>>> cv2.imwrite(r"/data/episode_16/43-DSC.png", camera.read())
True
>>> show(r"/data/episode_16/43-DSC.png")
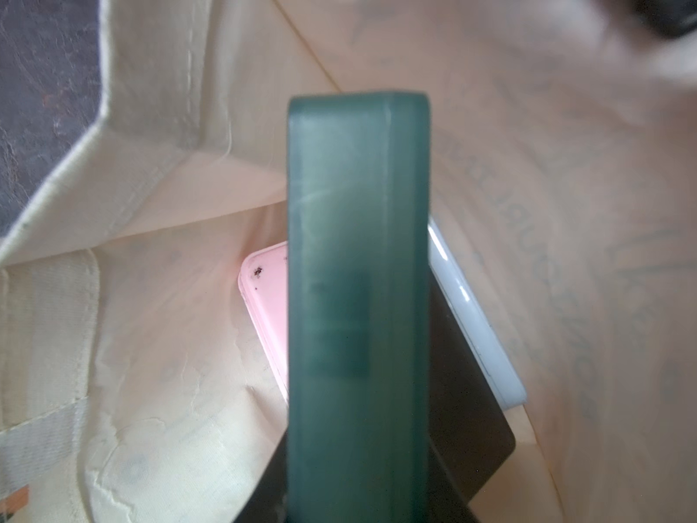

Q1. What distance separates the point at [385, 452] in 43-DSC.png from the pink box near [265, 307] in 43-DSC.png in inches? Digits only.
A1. 7.5

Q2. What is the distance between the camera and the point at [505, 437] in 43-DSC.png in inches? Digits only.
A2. 8.6

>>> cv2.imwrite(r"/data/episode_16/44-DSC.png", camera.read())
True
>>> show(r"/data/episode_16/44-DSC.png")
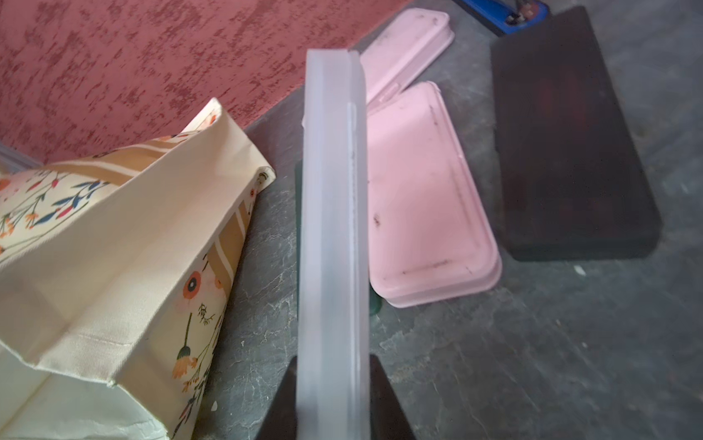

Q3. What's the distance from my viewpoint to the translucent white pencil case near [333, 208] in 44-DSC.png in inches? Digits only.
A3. 3.1

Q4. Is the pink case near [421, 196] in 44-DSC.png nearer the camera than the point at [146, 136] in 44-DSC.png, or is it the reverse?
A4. pink case near [421, 196] in 44-DSC.png

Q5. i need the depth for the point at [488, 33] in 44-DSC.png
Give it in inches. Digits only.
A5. 12.4

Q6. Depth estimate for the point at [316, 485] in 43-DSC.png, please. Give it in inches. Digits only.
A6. 2.1

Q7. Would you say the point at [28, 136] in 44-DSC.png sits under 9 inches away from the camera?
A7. No

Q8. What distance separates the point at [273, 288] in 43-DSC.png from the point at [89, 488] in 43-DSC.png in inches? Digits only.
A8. 5.9

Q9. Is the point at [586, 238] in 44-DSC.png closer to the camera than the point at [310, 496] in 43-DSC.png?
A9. No

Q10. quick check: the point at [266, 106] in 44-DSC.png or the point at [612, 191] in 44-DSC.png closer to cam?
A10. point at [612, 191] in 44-DSC.png

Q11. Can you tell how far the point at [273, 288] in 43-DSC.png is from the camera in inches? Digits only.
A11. 9.3

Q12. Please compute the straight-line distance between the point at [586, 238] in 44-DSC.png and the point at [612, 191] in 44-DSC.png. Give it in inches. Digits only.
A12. 1.2

